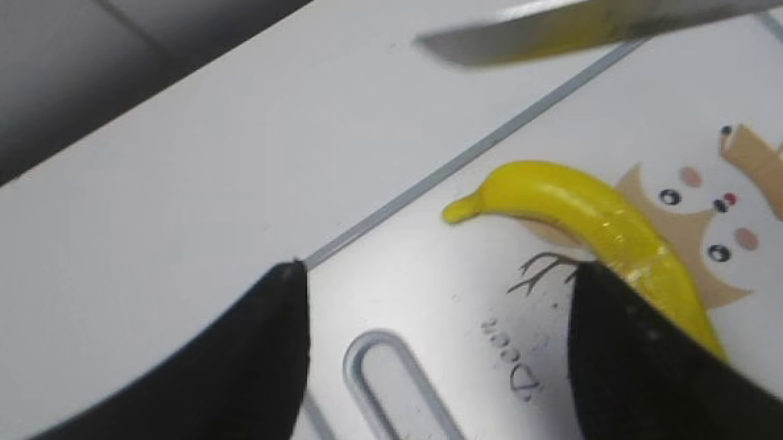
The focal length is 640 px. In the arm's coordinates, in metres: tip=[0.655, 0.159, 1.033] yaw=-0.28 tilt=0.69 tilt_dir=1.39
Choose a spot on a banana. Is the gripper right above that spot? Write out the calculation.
Banana: at (558, 195)
Going straight down, the gripper lands at: (468, 343)
Offset right in the picture ~ 0.050 m
Offset up in the picture ~ 0.076 m
Picture right, in the arm's axes = (cos(yaw), sin(yaw)) = (cos(-0.28), sin(-0.28)) = (0.961, -0.276)
Picture up, in the arm's axes = (-sin(yaw), cos(yaw)) = (0.276, 0.961)
Move = offset right * picture right + offset up * picture up = 0.050 * (0.961, -0.276) + 0.076 * (0.276, 0.961) = (0.069, 0.059) m
Goal = tip + move = (0.655, 0.159) + (0.069, 0.059) = (0.724, 0.218) m
Length of the move = sqrt(0.069**2 + 0.059**2) = 0.091 m
Lined up (within 0.02 m)? 0.091 >= 0.02, so no
